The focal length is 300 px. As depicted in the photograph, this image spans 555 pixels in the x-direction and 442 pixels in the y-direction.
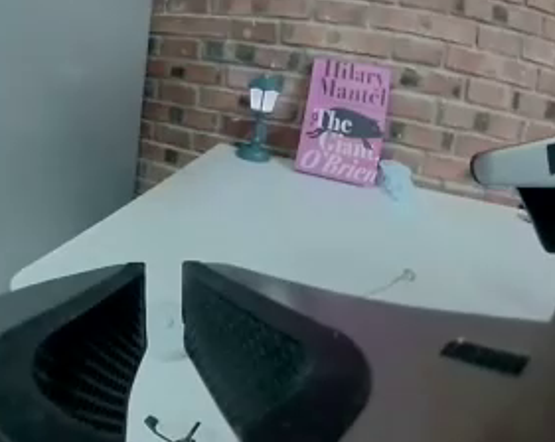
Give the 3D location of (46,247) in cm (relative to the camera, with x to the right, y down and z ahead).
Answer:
(-40.1, 7.7, 44.6)

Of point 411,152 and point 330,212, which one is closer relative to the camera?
point 330,212

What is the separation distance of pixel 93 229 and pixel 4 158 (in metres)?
0.180

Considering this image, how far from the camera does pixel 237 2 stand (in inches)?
22.13

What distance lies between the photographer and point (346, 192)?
59.7 cm

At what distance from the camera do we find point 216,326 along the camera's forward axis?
0.355 ft

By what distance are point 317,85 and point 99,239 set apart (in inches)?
20.13

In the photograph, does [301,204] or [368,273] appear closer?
[368,273]

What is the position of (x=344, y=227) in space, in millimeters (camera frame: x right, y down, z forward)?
(97, 11, 470)

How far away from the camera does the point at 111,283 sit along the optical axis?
0.095 meters

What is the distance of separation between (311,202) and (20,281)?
0.428 meters

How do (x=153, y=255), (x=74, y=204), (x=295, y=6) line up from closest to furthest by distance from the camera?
(x=153, y=255)
(x=74, y=204)
(x=295, y=6)

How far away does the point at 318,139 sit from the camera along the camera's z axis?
61.4 centimetres

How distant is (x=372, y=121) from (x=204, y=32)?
16.87 inches

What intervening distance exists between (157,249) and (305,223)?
0.220 metres

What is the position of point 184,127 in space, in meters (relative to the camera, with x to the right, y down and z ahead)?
(-0.228, -0.233, 0.709)

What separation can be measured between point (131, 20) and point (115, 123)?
0.229 meters

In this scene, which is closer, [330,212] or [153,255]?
[153,255]

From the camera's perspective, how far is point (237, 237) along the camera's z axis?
0.380 metres

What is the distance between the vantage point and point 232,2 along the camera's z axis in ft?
1.844

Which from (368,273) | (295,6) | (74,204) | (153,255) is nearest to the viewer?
(153,255)

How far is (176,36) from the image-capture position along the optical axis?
0.602 meters

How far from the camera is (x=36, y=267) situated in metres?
0.225
